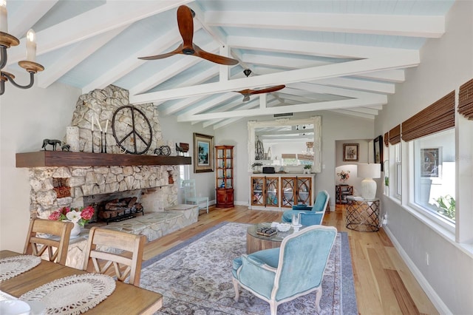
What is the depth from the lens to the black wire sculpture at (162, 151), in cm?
526.6
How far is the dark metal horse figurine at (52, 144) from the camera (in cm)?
332.2
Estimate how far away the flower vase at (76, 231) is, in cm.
337.4
